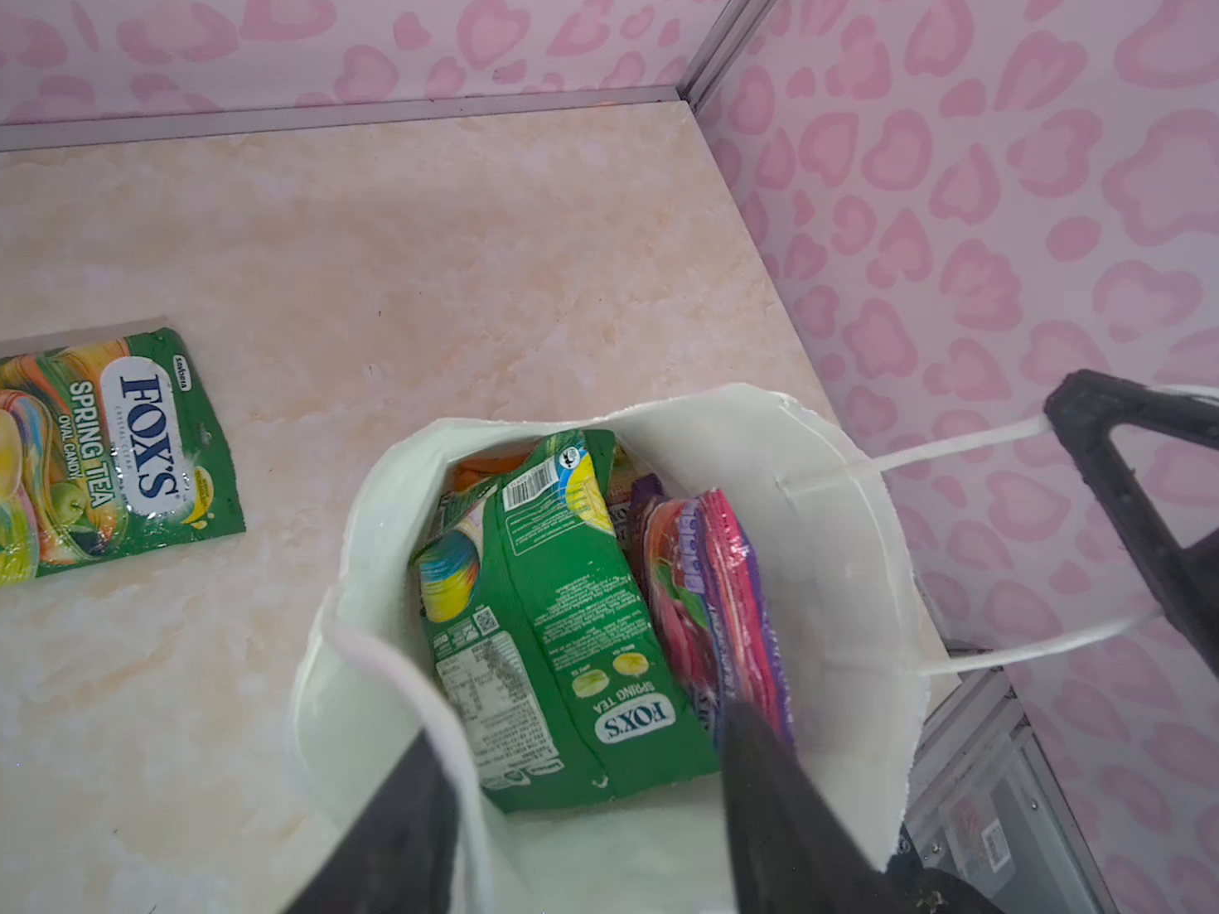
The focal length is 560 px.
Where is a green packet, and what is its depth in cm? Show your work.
Position in the image: (41, 463)
Edge pixels: (28, 354), (63, 569)
Apparent size = √((63 - 28)² + (569 - 354)²) = 218 px
Physical size ≈ 12.4 cm
Distance = focal length × physical size / apparent size = 560 × 12.4 / 218 = 31.9 cm
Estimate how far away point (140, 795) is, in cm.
32.3
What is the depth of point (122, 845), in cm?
31.5
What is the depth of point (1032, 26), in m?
0.45
